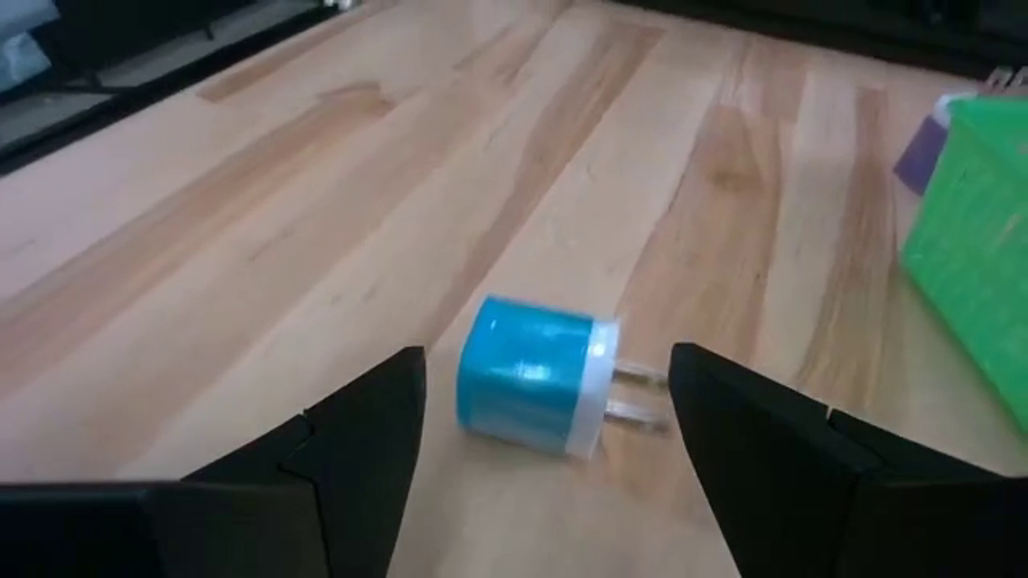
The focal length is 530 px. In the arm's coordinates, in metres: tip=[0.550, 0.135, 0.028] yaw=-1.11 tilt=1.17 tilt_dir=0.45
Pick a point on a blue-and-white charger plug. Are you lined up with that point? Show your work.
Blue-and-white charger plug: pixel (538, 394)
Going straight down, the gripper lands at: (561, 403)
Error right in the image ≈ -0.006 m
Error up in the image ≈ 0.002 m
Image right, in the arm's axes = (cos(yaw), sin(yaw)) = (cos(-1.11), sin(-1.11)) = (0.445, -0.896)
Image up, in the arm's axes = (-sin(yaw), cos(yaw)) = (0.896, 0.445)
Move = error right · image right + error up · image up = -0.006 · (0.445, -0.896) + 0.002 · (0.896, 0.445) = (-0.001, 0.006) m
Target = tip + move = (0.550, 0.135) + (-0.001, 0.006) = (0.549, 0.141) m
Distance to move = √((-0.001)² + 0.006²) = 0.006 m
Lined up (within 0.02 m)? 0.006 < 0.02, so yes
